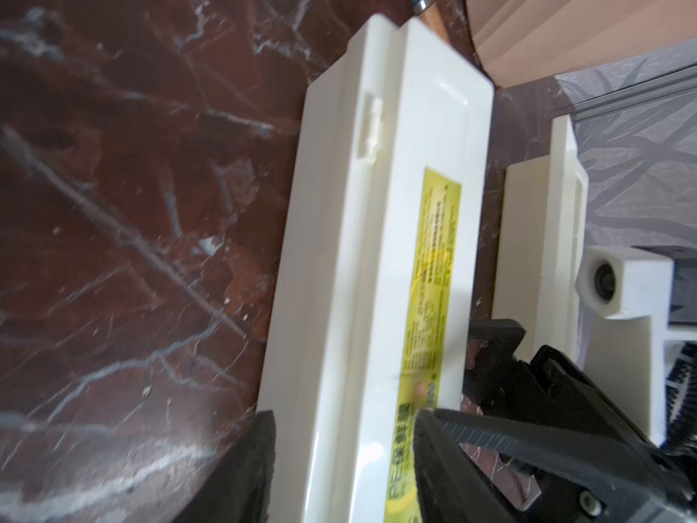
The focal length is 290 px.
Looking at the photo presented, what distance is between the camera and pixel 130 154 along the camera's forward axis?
0.146 m

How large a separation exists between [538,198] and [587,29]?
16.3 centimetres

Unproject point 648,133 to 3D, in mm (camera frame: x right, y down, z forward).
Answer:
(626, -251, 624)

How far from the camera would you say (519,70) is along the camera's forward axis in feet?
1.172

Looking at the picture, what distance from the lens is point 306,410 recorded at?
0.141 m

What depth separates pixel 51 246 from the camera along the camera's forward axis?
0.419 ft

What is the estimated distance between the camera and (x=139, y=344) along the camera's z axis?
0.490 feet

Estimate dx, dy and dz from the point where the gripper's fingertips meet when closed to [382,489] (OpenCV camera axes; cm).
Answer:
(1.8, 5.1, 4.4)

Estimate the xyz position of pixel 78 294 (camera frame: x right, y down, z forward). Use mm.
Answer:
(-126, 14, 134)

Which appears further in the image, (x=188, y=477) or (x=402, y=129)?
(x=188, y=477)

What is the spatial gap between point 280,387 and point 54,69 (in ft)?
0.587

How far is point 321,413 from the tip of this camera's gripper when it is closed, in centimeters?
4.4

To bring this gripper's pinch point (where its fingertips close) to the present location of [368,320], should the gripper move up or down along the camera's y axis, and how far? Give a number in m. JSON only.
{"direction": "up", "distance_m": 0.024}

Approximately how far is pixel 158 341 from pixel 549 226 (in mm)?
360

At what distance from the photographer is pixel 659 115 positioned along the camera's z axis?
0.613 meters

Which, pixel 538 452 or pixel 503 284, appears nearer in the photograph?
pixel 538 452

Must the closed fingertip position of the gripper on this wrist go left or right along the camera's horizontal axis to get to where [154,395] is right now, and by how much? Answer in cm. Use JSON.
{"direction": "left", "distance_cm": 10.1}

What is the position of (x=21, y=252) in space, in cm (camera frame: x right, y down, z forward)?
(-14.0, -0.4, 12.2)

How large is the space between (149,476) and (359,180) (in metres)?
0.181

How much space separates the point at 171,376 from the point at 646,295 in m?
0.238

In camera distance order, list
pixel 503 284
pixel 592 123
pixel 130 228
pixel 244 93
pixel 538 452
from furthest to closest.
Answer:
pixel 592 123 → pixel 503 284 → pixel 244 93 → pixel 130 228 → pixel 538 452

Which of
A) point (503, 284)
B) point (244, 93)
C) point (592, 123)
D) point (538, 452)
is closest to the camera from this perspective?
point (538, 452)

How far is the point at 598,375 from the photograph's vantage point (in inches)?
6.65

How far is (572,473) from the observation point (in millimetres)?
115

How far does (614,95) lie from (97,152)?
907 millimetres

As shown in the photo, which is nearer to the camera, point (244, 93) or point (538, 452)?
point (538, 452)

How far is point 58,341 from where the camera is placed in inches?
5.10
